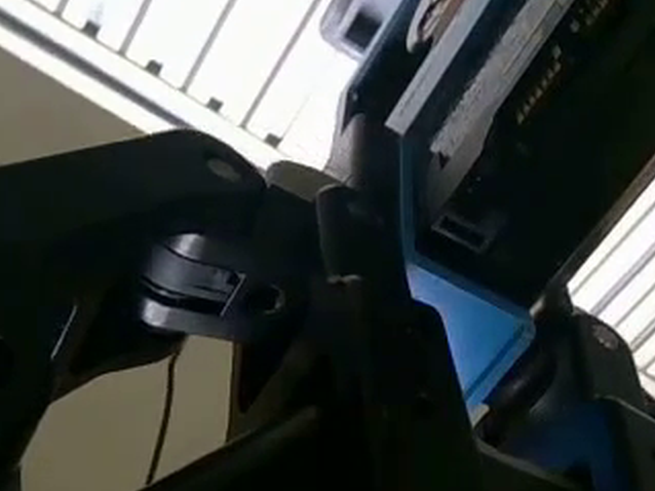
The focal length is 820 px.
The camera sees the point at x=380, y=239 at a depth of 11 centimetres.
Along the viewing axis, the point at x=555, y=109 lies beyond the point at x=87, y=169 by 2 centimetres.
The point at x=491, y=9 has a depth from the camera of 14 centimetres.
